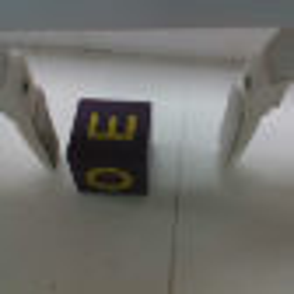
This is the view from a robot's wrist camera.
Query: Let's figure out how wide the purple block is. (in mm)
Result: 33
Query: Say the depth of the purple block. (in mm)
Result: 154
